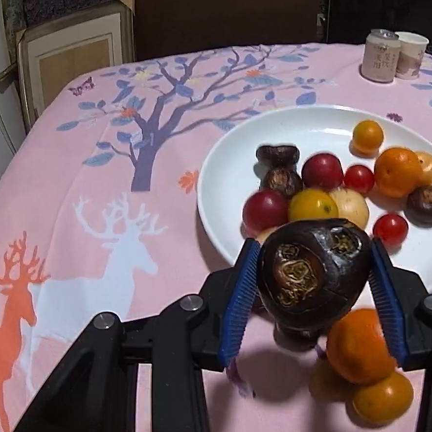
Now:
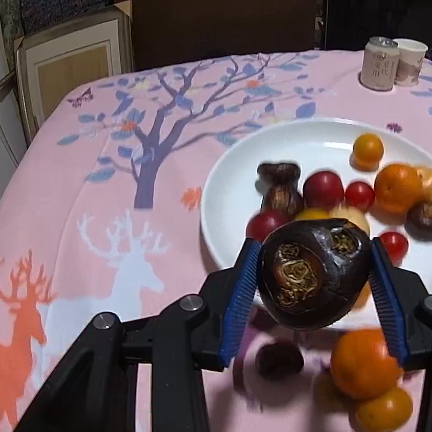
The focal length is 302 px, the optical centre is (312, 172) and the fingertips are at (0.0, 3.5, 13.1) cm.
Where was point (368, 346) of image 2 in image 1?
[367, 328]
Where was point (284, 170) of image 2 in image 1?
[284, 152]
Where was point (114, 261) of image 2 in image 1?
[109, 242]
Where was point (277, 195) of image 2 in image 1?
[275, 177]
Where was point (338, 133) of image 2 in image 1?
[338, 120]
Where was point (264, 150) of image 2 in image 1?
[264, 135]
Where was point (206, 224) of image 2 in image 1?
[203, 207]
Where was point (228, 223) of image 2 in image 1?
[225, 205]
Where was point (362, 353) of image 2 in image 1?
[360, 337]
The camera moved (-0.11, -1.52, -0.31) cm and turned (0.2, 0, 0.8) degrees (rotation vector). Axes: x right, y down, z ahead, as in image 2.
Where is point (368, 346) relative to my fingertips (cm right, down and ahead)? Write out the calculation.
In image 1: (367, 328)
Lens distortion: too large to triangulate
Estimated depth ≈ 14.5 cm
Right of the camera ≈ 3.1 cm
Down from the camera ≈ 9.6 cm
Offset = (right, down, depth) − fingertips = (3.1, 9.6, 14.5) − (0.0, 3.5, 13.1) = (3.1, 6.1, 1.4) cm
Between the fingers? no
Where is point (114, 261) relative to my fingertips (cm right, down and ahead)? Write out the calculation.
In image 1: (109, 242)
Lens distortion: too large to triangulate
Estimated depth ≈ 22.4 cm
Right of the camera ≈ -18.2 cm
Down from the camera ≈ 8.1 cm
Offset = (right, down, depth) − fingertips = (-18.2, 8.1, 22.4) − (0.0, 3.5, 13.1) = (-18.2, 4.6, 9.3) cm
Between the fingers? no
